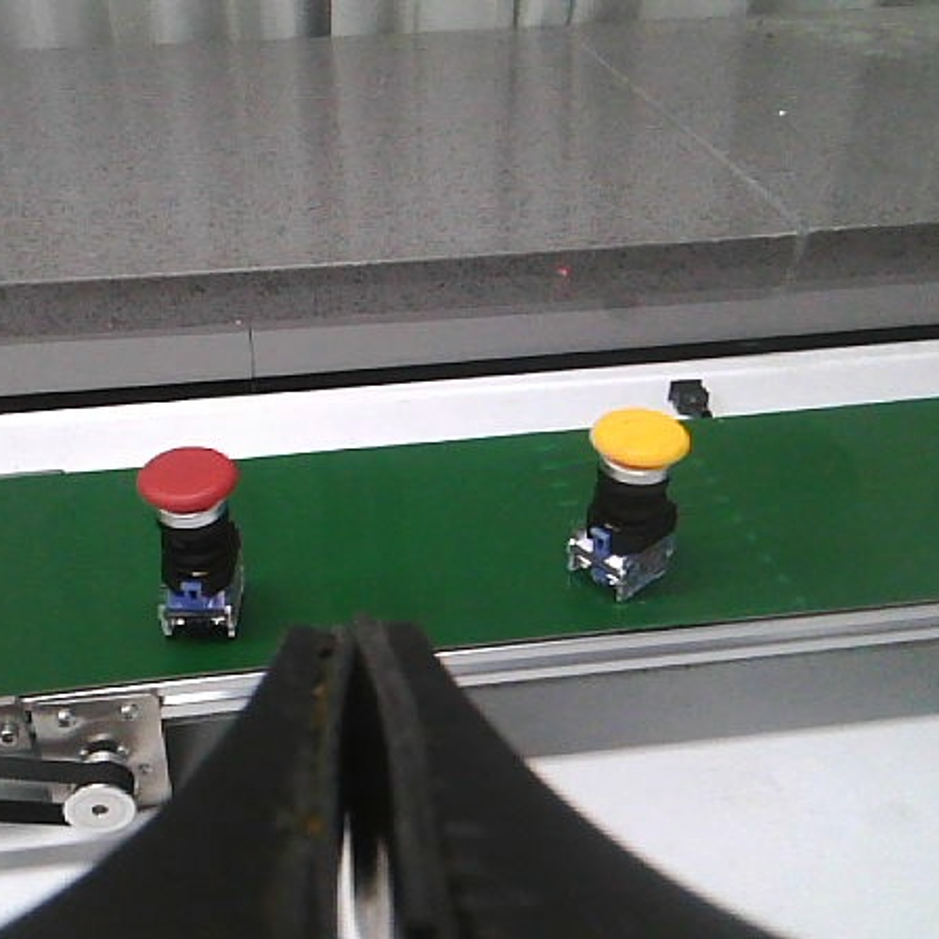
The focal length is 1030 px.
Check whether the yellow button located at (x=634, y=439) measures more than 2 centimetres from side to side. yep
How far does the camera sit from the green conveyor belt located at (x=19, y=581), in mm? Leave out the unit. 456
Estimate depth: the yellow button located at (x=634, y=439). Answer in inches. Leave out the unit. 16.3
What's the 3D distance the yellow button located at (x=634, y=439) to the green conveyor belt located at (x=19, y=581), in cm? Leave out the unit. 27.1
